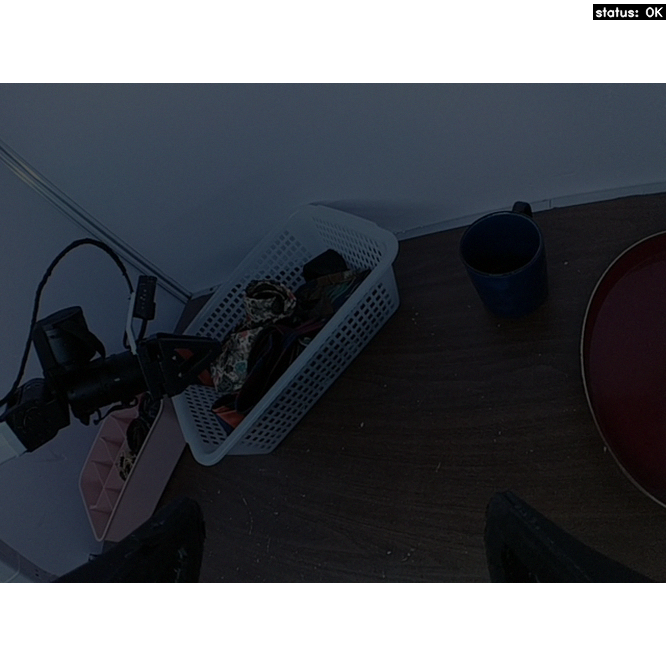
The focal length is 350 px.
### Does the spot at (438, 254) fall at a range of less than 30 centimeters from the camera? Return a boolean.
False

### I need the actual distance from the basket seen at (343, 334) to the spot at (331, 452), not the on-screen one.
14.1 centimeters

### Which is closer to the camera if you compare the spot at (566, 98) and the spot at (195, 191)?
The spot at (566, 98)

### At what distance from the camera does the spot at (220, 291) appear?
54.2 centimeters

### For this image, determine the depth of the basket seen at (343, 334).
39.9 centimeters

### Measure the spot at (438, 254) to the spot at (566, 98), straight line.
27.8 centimeters

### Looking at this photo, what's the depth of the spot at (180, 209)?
62.9 centimeters

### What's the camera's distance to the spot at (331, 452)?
40.6 centimeters

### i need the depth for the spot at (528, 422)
29.8 centimeters

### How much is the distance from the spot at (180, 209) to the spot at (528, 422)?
68.0 centimeters

